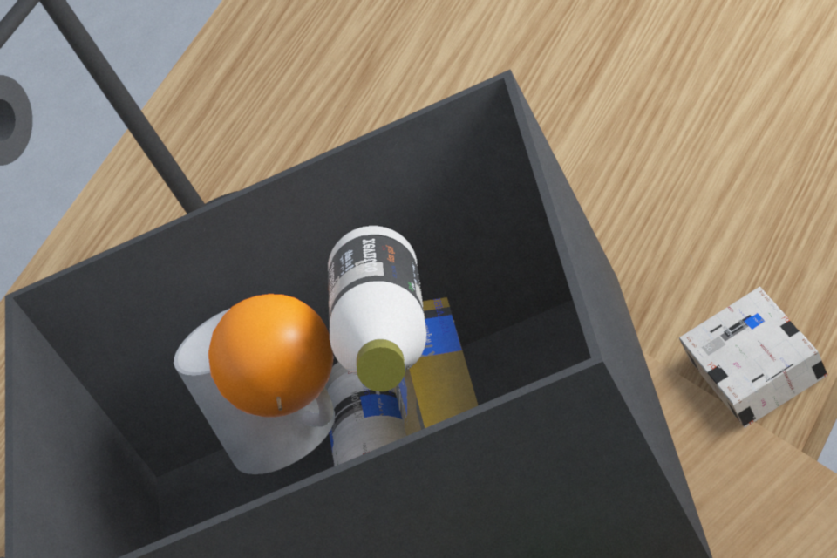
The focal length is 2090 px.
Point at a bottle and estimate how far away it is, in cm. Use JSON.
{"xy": [375, 306], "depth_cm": 131.6}
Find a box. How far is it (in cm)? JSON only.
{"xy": [753, 357], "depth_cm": 143.9}
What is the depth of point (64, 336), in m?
1.535
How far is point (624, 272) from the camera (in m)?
1.590
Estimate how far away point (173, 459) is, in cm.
163.3
